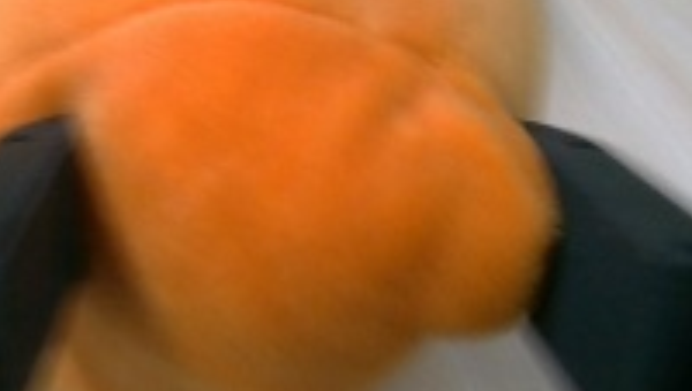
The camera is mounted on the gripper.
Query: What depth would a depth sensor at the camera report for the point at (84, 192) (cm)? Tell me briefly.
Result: Estimated at 8.4 centimeters.
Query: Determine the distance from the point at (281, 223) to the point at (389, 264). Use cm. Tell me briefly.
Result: Estimated: 1.2 centimeters.
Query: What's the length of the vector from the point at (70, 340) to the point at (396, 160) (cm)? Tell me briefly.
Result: It's about 4.6 centimeters.
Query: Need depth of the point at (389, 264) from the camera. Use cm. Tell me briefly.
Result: Approximately 8.3 centimeters.
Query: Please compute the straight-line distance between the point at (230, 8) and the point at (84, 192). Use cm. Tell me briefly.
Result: Straight line: 2.7 centimeters.
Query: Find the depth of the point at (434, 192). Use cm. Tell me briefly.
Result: It's about 8.3 centimeters away.
